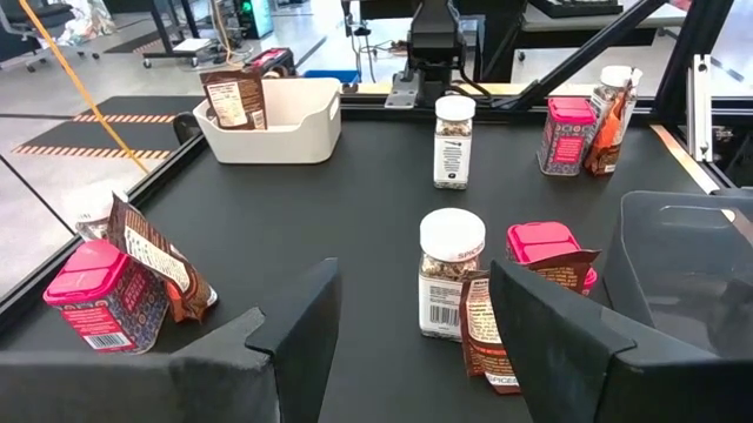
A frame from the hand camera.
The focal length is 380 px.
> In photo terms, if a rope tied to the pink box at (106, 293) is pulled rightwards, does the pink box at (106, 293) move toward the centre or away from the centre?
toward the centre
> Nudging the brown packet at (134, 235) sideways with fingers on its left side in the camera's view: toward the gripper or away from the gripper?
toward the gripper
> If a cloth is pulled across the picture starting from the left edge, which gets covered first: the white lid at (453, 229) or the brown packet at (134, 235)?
the brown packet
